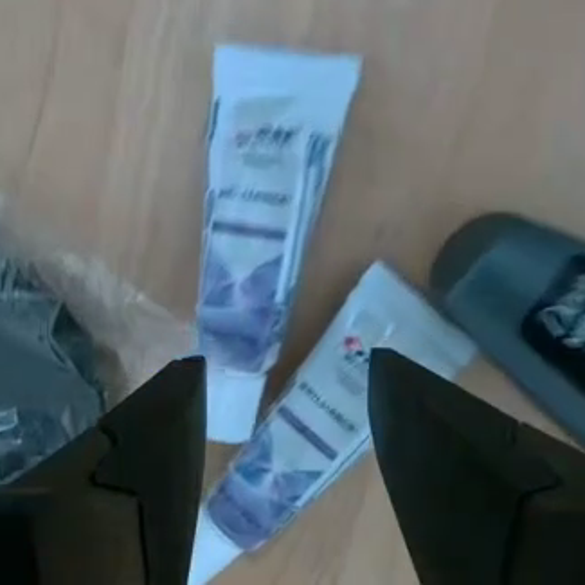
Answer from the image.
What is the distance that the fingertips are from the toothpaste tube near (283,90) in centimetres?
6.9 centimetres
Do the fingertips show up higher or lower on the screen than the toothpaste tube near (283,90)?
lower
